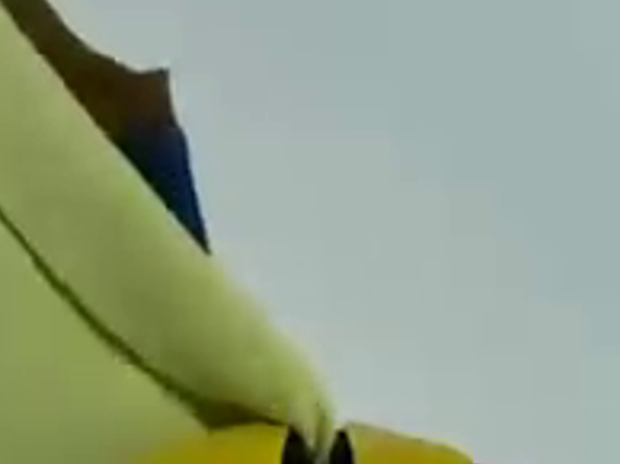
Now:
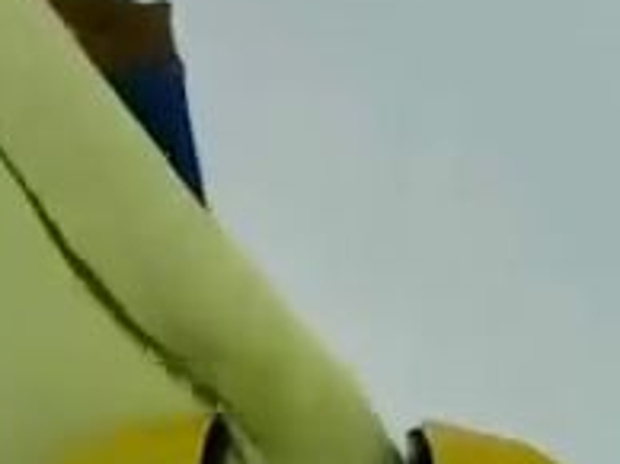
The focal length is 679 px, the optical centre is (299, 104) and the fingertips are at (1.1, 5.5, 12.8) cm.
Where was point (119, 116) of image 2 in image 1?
[125, 174]
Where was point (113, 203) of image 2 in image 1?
[119, 255]
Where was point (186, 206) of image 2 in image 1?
[191, 255]
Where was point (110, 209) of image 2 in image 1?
[116, 261]
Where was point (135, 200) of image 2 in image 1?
[141, 251]
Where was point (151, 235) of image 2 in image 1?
[157, 283]
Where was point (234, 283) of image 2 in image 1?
[238, 322]
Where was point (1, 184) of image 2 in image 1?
[3, 243]
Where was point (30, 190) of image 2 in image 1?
[33, 249]
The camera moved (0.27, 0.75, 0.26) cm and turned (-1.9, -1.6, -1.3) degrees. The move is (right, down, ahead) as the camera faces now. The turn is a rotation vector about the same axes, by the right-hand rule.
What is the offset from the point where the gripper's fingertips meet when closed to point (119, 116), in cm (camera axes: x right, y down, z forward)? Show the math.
In image 1: (125, 174)
Lens distortion: small
With the camera's turn undone = (125, 174) rotated by (1.9, 1.6, 1.3) degrees = (144, 147)
Disparity in y = 147 − 116 = 31 px
Pixels from centre = 147 − 104 = 43 px
Depth = (focal length × move down − pixels from centre × move ahead) / disparity = (679 × 0.75 − 43 × 0.26) / 31 = (509.25 − 11.18) / 31 = 498.07 / 31 = 16.1 cm
Right of the camera = (x − centre x) × depth / focal length = (119 − 299) × 16.1 / 679 = -4.3 cm
Down from the camera = (y − centre y) × depth / focal length = (116 − 104) × 16.1 / 679 = 0.3 cm
From the fingertips = (right, down, depth) − fingertips = (-4.3, 0.3, 16.1) − (1.1, 5.5, 12.8) = (-5.4, -5.2, 3.3) cm
If I closed now, would that point be between the fingertips? no
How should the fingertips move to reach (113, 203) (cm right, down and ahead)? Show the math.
In image 1: (119, 255)
Lens distortion: too large to triangulate
Depth by eye ≈ 14.0 cm
Right of the camera ≈ -4.0 cm
Down from the camera ≈ 2.1 cm
From the fingertips = (right, down, depth) − fingertips = (-4.0, 2.1, 14.0) − (1.1, 5.5, 12.8) = (-5.1, -3.4, 1.2) cm
If I closed now, would that point be between the fingertips? no
